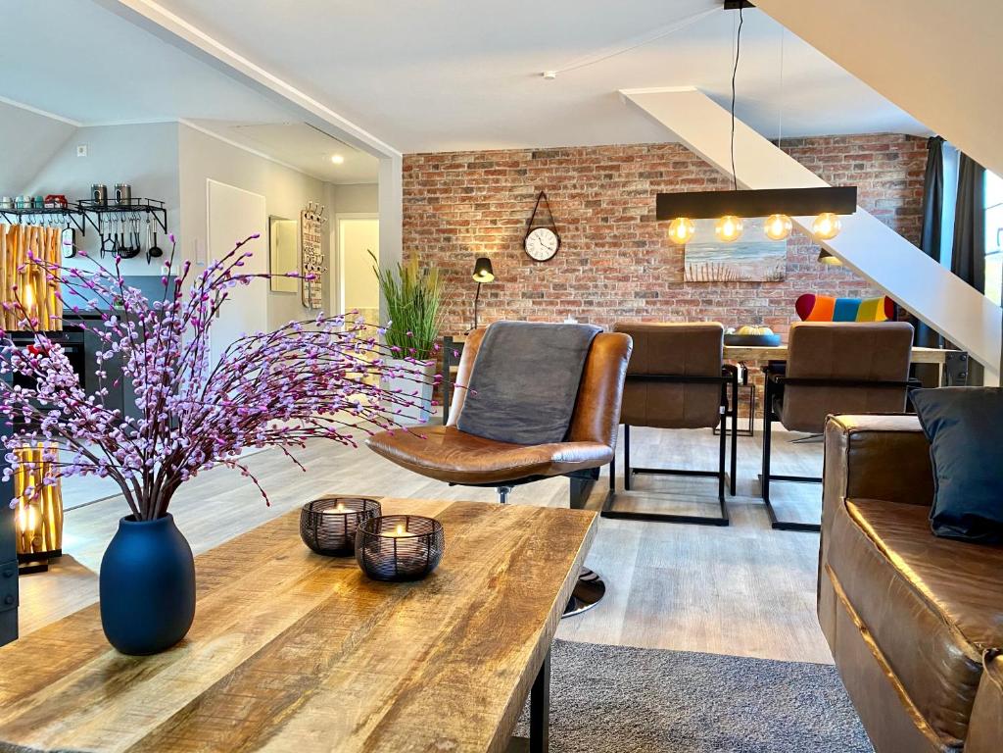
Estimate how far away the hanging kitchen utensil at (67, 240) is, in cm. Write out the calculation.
Opposite edges: (68, 223), (68, 258)
Actual size ≈ 29.6 cm
Size in pixels = 258 - 223 = 35 px
Focal length ≈ 760 px
Distance = focal length × actual size / size in pixels = 760 × 29.6 / 35 = 642.7 cm
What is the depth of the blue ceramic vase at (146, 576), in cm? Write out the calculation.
Opposite edges: (132, 515), (132, 655)
Actual size ≈ 17.8 cm
Size in pixels = 655 - 515 = 140 px
Distance = focal length × actual size / size in pixels = 760 × 17.8 / 140 = 96.6 cm
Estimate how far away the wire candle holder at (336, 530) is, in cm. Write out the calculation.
Opposite edges: (300, 513), (381, 513)
Actual size ≈ 15.0 cm
Size in pixels = 381 - 300 = 81 px
Distance = focal length × actual size / size in pixels = 760 × 15.0 / 81 = 140.7 cm
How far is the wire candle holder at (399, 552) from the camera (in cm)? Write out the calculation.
Opposite edges: (355, 547), (443, 547)
Actual size ≈ 14.7 cm
Size in pixels = 443 - 355 = 88 px
Distance = focal length × actual size / size in pixels = 760 × 14.7 / 88 = 127.0 cm
